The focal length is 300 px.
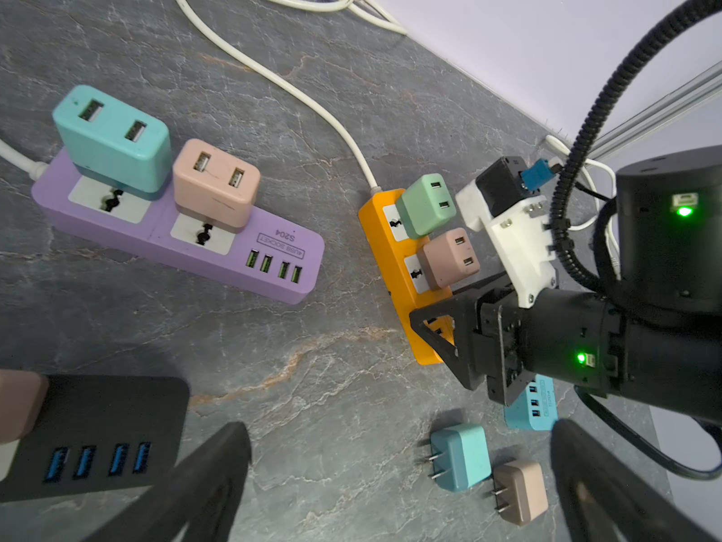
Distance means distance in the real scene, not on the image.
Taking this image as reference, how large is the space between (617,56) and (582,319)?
0.58 m

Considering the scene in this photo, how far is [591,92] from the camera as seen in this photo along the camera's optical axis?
535 mm

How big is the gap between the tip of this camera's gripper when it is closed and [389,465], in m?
0.19

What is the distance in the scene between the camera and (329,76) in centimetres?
34.5

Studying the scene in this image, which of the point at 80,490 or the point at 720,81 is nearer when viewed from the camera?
the point at 80,490

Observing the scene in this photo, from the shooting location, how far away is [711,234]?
10.3 cm

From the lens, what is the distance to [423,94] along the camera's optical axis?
0.42 metres

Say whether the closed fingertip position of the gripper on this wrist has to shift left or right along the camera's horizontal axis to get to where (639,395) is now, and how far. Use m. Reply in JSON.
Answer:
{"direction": "right", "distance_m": 0.135}

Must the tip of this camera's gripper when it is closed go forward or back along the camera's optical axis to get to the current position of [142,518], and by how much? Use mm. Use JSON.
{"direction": "back", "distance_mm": 29}

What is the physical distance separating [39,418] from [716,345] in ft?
1.01

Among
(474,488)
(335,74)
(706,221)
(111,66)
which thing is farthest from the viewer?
(335,74)

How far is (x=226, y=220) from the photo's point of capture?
20.2 centimetres

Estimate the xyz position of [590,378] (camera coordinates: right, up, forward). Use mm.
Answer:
(130, -57, 160)

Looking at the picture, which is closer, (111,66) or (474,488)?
(111,66)

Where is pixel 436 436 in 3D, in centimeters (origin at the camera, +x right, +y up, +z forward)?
(6.8, -13.7, 26.6)

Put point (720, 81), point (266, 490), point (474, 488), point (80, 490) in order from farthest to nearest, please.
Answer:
point (720, 81), point (474, 488), point (266, 490), point (80, 490)

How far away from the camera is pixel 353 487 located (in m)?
0.24

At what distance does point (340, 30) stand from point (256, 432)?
1.354 feet

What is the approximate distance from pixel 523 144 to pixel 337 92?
0.36m

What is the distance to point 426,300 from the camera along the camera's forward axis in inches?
10.94

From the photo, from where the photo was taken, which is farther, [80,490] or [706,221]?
[80,490]

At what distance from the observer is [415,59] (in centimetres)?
43.1

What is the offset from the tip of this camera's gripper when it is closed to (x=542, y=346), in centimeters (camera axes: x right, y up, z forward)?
(10.5, 0.5, 8.6)

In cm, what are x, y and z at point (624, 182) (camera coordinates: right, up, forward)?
(12.0, 3.8, 12.6)

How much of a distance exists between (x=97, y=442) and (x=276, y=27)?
0.36 m

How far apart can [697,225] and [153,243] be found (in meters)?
0.27

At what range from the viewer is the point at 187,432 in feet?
0.67
